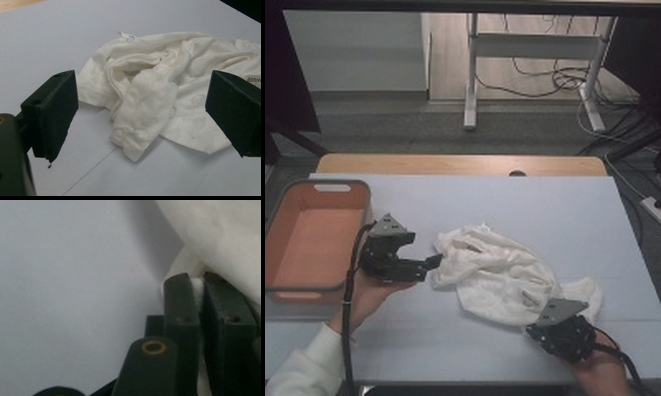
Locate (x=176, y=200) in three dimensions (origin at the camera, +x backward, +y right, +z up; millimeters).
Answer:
(-99, 16, 33)

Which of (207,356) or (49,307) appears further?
(49,307)

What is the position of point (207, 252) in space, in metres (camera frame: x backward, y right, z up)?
(-0.094, 0.024, 0.014)

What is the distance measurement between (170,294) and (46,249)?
6.0cm

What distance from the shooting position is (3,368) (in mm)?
114

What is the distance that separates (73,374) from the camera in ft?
0.370

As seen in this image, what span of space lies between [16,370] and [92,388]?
2.8cm

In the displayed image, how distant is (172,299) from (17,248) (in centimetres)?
7.2

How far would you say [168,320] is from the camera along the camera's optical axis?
0.078 m

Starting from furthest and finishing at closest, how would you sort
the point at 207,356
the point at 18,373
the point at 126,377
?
the point at 18,373 → the point at 207,356 → the point at 126,377

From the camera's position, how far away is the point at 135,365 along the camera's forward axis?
2.62 inches

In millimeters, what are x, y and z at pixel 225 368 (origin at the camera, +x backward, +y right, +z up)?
(-74, 24, -18)

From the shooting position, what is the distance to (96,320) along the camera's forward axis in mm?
117

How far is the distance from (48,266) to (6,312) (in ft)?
0.075

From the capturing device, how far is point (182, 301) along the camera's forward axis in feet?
0.280

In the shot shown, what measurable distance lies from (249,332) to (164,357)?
0.022 meters

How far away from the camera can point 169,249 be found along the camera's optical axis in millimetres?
113

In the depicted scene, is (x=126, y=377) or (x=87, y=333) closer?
(x=126, y=377)

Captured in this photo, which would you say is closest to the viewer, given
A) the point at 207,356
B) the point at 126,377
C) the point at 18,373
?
the point at 126,377

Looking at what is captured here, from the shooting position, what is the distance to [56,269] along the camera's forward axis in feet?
0.403

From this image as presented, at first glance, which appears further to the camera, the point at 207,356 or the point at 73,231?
the point at 73,231

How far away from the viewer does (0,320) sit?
0.118 m

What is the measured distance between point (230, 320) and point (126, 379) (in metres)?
0.031
